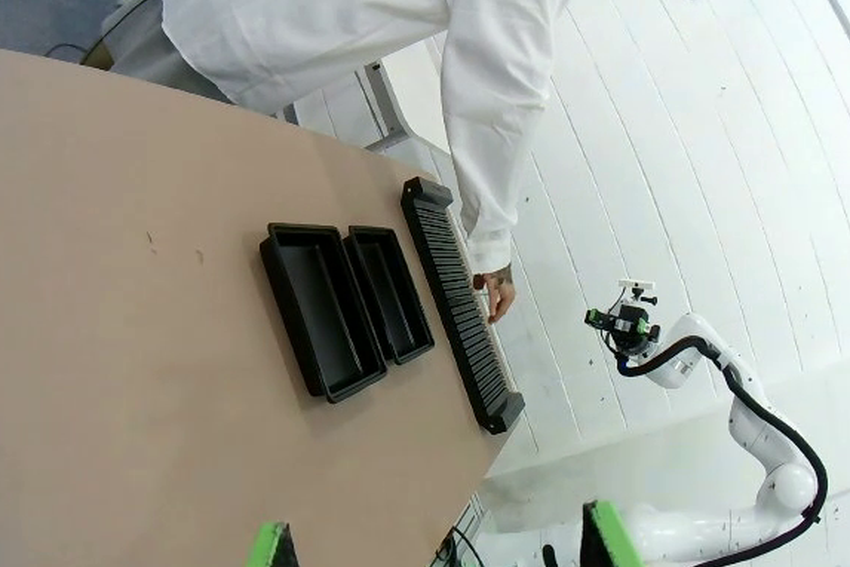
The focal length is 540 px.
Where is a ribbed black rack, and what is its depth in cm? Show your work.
Location: (496, 405)
Edge pixels: (418, 178), (506, 429)
Size in the image = √((506 - 418)² + (429 - 178)²) = 266 px
Physical size ≈ 47.1 cm
Depth = focal length · physical size / size in the image = 540 · 47.1 / 266 = 95.6 cm
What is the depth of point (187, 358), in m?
0.39
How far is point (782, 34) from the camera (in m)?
1.59
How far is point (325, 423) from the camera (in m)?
0.53
